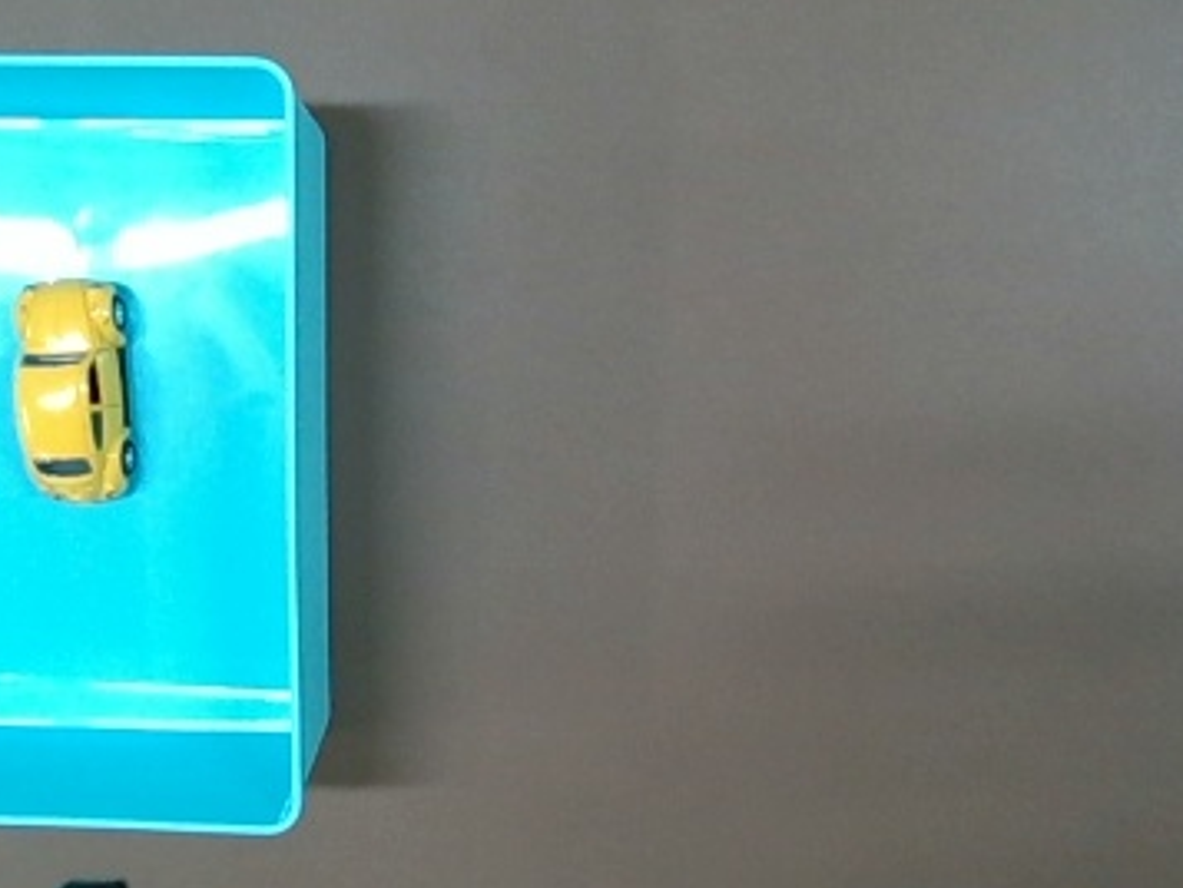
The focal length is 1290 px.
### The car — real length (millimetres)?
103

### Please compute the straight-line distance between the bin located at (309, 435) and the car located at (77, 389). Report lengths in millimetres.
113

